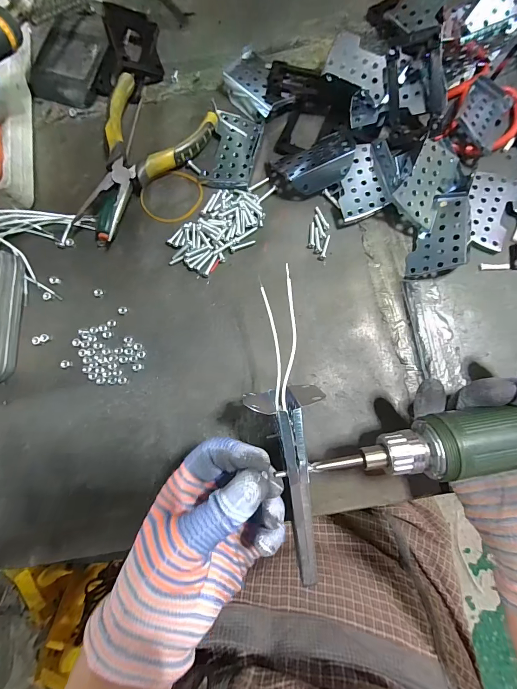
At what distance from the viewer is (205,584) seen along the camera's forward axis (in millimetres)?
198

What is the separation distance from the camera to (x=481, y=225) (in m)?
0.28

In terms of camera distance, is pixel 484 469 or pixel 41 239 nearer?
pixel 484 469

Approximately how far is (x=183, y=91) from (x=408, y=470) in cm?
38.3

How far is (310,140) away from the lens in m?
0.31

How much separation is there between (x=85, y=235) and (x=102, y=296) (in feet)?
0.21

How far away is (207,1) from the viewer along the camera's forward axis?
33.5cm

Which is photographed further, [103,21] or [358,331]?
[103,21]

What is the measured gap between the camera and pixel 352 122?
0.30m

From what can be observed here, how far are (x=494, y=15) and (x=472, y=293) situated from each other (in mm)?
257

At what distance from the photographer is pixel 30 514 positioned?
0.26m

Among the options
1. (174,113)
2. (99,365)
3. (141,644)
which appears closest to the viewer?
(141,644)

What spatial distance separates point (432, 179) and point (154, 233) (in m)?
0.24

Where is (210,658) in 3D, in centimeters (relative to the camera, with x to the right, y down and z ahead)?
(-3.9, 25.5, 26.8)

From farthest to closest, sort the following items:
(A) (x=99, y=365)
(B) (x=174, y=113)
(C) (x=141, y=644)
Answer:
(B) (x=174, y=113) → (A) (x=99, y=365) → (C) (x=141, y=644)

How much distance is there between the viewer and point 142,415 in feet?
0.89

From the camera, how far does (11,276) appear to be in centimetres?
27.9

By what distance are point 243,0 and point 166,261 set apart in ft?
0.96

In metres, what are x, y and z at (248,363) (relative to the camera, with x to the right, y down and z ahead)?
(-0.009, 0.016, 0.276)

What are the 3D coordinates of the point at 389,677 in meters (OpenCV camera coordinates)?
(0.099, 0.252, 0.249)

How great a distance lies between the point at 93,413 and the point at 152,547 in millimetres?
131

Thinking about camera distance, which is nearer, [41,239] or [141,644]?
[141,644]

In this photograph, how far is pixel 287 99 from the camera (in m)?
0.31
